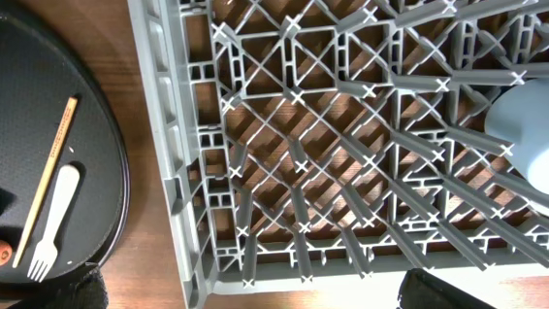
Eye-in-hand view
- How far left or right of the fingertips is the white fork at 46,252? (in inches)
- Around 10.3 inches to the left.
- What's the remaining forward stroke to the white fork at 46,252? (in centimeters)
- About 23.9 centimeters.
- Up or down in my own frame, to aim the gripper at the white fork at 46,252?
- Shift down.
